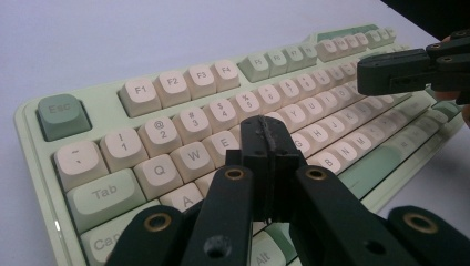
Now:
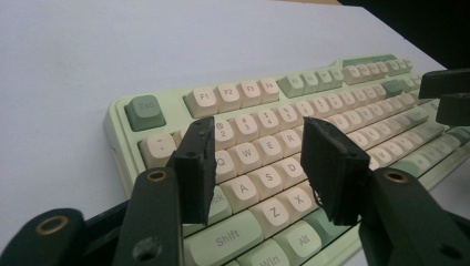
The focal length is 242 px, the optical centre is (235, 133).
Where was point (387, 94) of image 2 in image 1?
hidden
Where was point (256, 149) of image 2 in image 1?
[206, 149]
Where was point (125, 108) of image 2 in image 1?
[37, 112]
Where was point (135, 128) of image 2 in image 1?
[49, 136]
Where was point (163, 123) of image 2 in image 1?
[89, 127]
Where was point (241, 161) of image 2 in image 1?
[186, 166]
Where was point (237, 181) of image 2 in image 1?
[181, 191]
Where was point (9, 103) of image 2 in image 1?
out of view
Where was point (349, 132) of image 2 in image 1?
[323, 117]
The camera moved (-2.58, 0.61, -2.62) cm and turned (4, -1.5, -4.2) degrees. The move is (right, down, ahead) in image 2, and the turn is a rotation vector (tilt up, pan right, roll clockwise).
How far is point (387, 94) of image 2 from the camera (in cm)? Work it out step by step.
In image 1: hidden, so can't triangulate
Depth by eye ≈ 25.0 cm
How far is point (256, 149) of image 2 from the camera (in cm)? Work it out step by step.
In image 1: (206, 149)
Lens distortion: small
Corrected for the turn = (206, 149) rotated by (-4, 1.5, 4.2) degrees = (211, 164)
Parallax in x = 211 − 256 = -45 px
Pixels from centre = 211 − 235 = -24 px
Depth = (focal length × move right − pixels from centre × move ahead) ÷ parallax = (242 × (-2.58) − (-24) × (-2.62)) ÷ (-45) = (-624.36 − 62.88) ÷ (-45) = -687.24 ÷ (-45) = 15.3 cm
